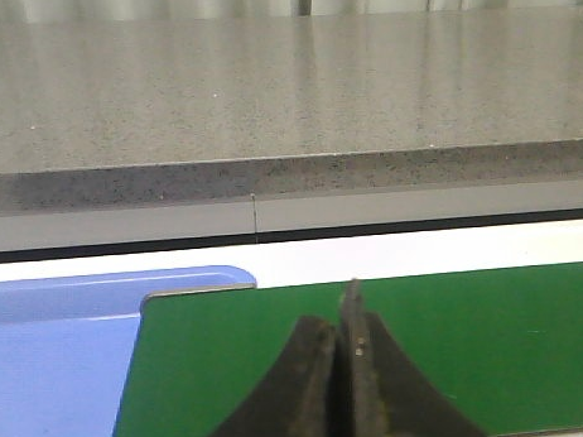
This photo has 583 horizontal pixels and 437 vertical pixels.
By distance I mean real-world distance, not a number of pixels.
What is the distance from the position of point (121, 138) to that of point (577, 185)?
0.468m

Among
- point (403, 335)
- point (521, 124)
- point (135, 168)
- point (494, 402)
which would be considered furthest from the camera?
point (521, 124)

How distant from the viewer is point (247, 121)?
66.6 cm

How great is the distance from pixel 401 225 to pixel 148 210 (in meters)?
0.255

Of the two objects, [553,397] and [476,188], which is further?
[476,188]

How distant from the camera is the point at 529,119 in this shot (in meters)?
0.637

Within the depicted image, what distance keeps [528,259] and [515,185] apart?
0.082 m

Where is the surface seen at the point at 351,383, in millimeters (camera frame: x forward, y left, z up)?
(92, -9, -24)

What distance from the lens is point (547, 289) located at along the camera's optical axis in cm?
42.2

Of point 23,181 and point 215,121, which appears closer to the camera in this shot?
point 23,181

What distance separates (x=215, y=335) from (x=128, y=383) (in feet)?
0.197

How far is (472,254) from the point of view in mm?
593

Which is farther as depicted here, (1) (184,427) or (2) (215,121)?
(2) (215,121)

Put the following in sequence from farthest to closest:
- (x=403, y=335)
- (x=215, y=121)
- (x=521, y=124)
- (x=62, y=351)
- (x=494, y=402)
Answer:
(x=215, y=121) > (x=521, y=124) > (x=62, y=351) > (x=403, y=335) > (x=494, y=402)

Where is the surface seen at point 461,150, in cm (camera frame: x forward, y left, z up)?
(58.8, -16.4, 6.5)

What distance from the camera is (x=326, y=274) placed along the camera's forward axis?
0.579m

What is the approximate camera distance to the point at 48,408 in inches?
17.74

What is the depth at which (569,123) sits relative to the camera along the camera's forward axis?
24.43 inches

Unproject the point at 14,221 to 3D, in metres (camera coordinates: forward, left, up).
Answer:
(0.606, 0.259, -0.003)

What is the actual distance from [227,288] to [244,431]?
0.374 meters

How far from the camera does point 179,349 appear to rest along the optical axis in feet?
1.298

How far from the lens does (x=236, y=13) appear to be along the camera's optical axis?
3.812ft

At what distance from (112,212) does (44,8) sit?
0.676m
